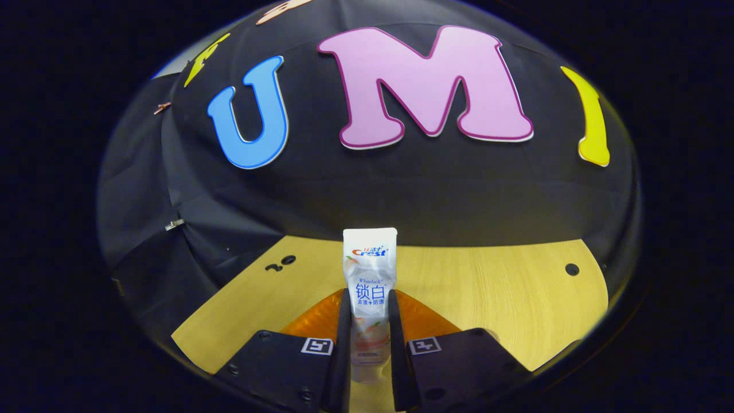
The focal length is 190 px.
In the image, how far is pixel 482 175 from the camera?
305 millimetres

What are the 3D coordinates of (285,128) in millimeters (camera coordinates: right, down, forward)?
(-175, -201, 330)

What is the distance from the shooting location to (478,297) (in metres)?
0.308

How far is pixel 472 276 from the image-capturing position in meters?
0.370

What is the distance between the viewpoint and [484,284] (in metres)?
0.335

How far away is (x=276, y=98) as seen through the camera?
28.2 cm

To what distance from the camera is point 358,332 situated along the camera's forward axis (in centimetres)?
11.0

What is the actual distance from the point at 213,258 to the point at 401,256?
0.838 metres

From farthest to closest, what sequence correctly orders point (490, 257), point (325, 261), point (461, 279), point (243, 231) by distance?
point (243, 231), point (325, 261), point (490, 257), point (461, 279)

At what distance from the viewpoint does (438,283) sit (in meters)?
0.380

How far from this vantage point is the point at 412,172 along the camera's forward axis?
345mm

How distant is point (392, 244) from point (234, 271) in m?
0.840

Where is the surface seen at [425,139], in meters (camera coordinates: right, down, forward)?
(0.103, -0.144, 0.292)

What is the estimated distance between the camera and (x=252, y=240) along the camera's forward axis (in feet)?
2.191

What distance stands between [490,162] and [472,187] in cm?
7.4

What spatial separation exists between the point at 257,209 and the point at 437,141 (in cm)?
61.4

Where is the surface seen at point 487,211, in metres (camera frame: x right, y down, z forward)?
(0.276, 0.000, 0.359)

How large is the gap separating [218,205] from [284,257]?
400 mm

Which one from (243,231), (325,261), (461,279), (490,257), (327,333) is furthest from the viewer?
(243,231)

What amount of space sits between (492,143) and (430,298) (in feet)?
1.232

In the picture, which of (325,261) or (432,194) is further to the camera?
(325,261)

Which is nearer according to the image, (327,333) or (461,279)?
(327,333)

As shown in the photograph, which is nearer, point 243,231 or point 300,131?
point 300,131
